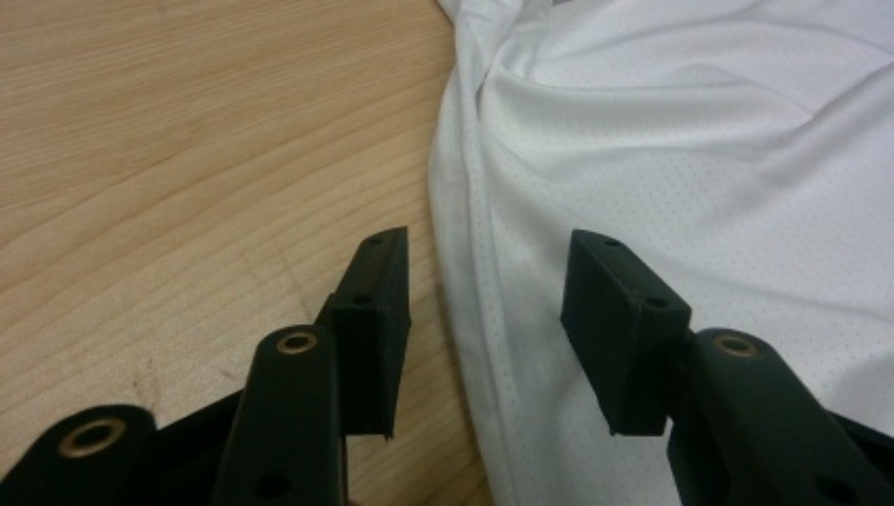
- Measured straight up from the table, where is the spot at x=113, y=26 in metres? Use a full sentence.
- The spot at x=113, y=26 is 0.000 metres above the table.
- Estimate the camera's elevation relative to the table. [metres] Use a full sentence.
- The lens's height over the table is 0.104 metres.
